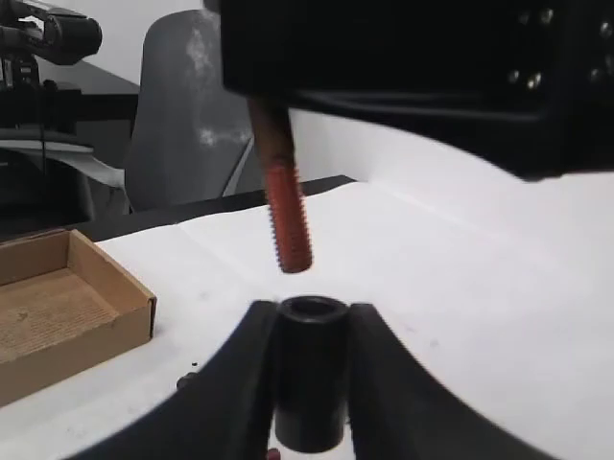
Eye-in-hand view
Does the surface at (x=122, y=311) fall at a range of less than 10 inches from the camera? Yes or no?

no

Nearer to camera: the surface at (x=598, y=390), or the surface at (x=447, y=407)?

the surface at (x=447, y=407)

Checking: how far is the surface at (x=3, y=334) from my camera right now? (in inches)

15.3 inches

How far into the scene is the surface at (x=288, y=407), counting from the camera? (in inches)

4.3 inches

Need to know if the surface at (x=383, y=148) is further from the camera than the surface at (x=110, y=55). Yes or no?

no

